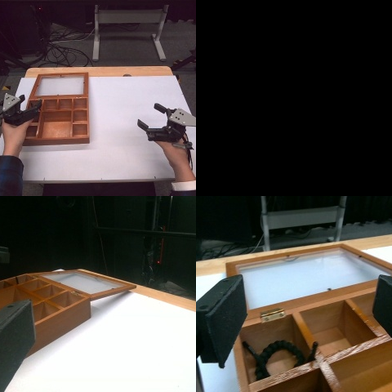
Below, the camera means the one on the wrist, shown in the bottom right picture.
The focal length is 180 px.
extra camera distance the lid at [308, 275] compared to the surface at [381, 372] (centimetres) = 12.7
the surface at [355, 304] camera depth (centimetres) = 22.0
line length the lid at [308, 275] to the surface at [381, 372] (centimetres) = 18.7
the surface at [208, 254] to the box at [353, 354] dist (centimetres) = 201.6
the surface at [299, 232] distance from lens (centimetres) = 223.2
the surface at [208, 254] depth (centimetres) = 187.0
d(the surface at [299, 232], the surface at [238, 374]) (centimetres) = 225.6
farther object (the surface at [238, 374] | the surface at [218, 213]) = surface at [218, 213]
